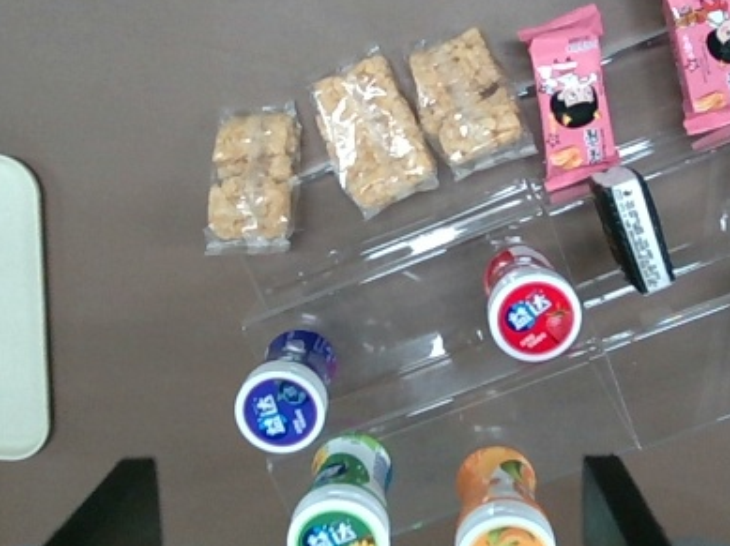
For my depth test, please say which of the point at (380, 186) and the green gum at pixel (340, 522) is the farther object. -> the point at (380, 186)
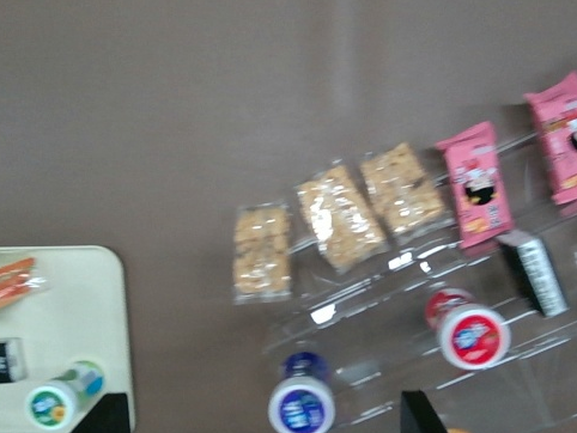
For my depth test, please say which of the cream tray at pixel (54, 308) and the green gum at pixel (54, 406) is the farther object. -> the cream tray
